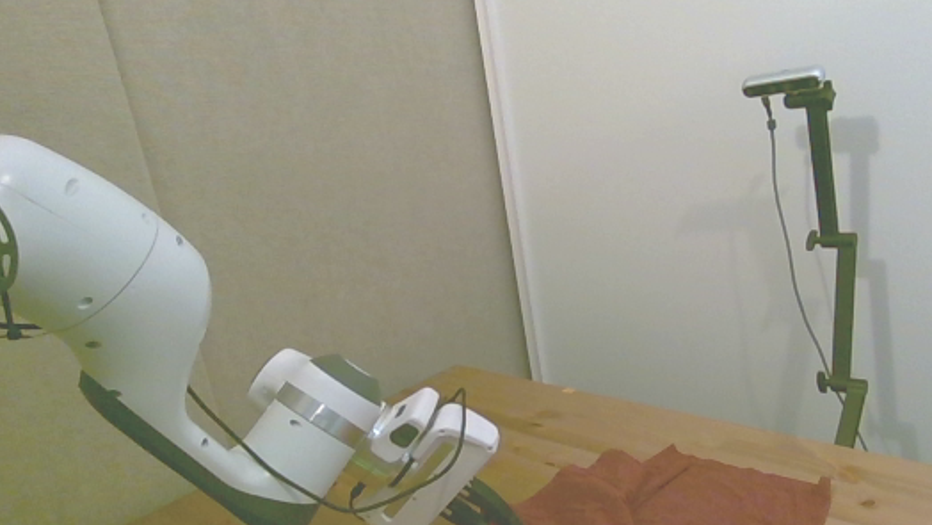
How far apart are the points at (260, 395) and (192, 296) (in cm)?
24.2
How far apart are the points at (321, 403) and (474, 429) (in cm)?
17.5
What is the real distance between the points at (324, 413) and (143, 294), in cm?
21.6
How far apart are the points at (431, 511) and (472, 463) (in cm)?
9.0
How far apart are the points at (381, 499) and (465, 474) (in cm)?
11.0
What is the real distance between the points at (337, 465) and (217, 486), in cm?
10.8
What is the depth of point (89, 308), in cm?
47.2
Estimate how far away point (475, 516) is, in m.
0.826
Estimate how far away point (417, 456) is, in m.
0.773
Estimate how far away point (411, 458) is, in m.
0.782
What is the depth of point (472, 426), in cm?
76.9
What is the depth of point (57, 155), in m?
0.465
